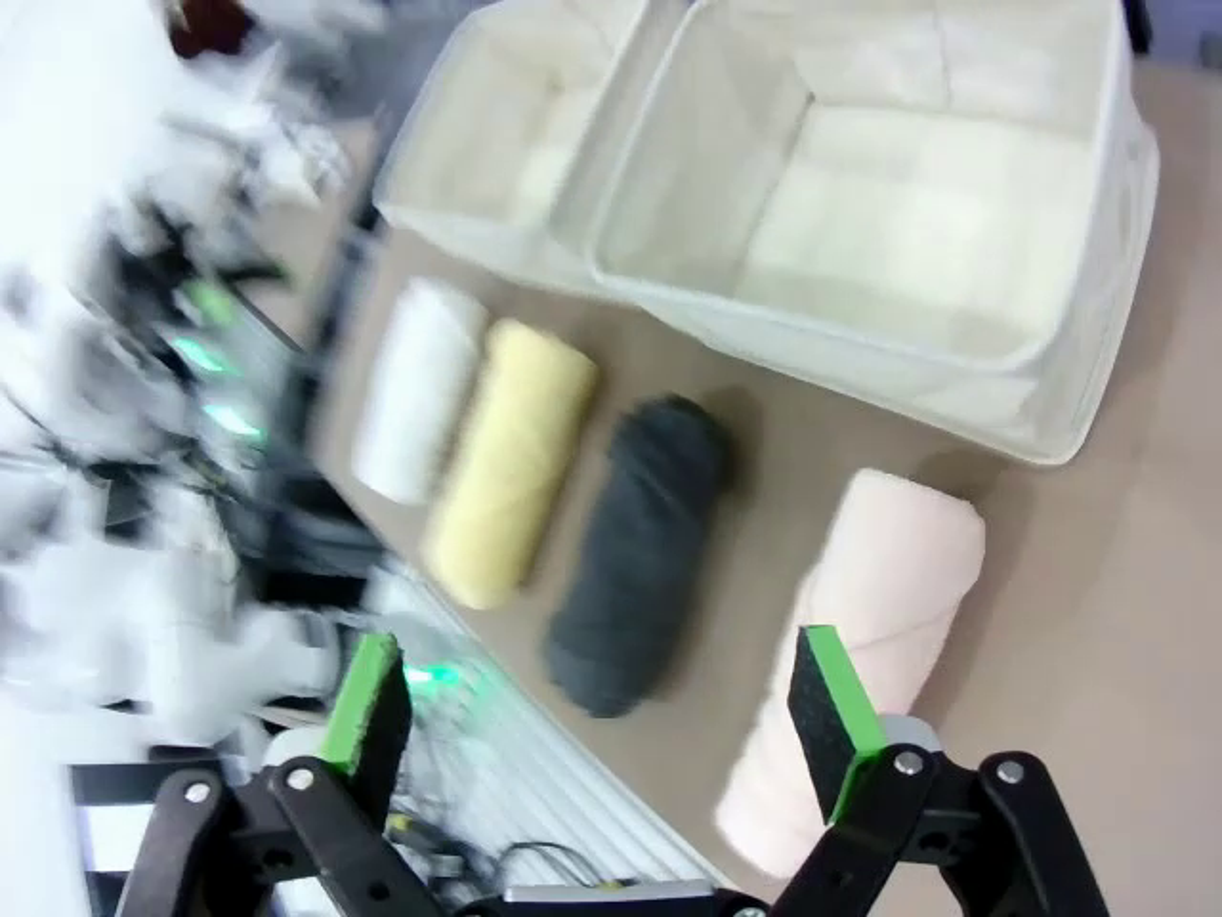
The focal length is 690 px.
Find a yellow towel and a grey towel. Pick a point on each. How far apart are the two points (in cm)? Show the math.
Yellow towel: pixel (537, 383), depth ≈ 52.8 cm
Grey towel: pixel (617, 625), depth ≈ 42.5 cm
Difference across the image ≈ 17.5 cm
Depth difference = 52.8 − 42.5 = 10.3 cm
Straight-line distance = √(difference across the image² + depth difference²) = √(17.5² + 10.3²) = 20.3 cm
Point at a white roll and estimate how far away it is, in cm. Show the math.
Location: (426, 363)
Edge pixels: (382, 494), (453, 288)
Apparent span = √((453 − 382)² + (494 − 288)²) = 218 px
Physical span ≈ 21.8 cm
Depth = focal length × physical span / apparent span = 690 × 21.8 / 218 = 69.0 cm
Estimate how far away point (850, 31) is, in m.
0.347
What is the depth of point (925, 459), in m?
0.367
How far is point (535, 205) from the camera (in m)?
0.673
